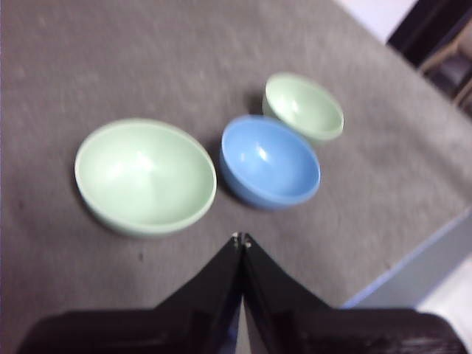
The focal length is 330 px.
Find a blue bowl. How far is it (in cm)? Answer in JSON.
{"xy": [270, 160], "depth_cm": 47.7}
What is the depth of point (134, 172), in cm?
38.1
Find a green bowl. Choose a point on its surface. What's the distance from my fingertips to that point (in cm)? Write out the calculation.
Where the fingertips would meet: pixel (241, 245), depth: about 13.3 cm
Green bowl: pixel (145, 175), depth: about 38.5 cm
Ahead = object depth - fingertip depth = 38.5 - 13.3 = 25.2 cm
Right of the fingertips: about -11.0 cm
Down from the fingertips: about -3.0 cm
Distance = sqrt(ahead^2 + right^2 + down^2) = sqrt(25.2^2 + (-11.0)^2 + (-3.0)^2) = 27.7 cm
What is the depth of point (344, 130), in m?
0.620
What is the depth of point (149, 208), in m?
0.364
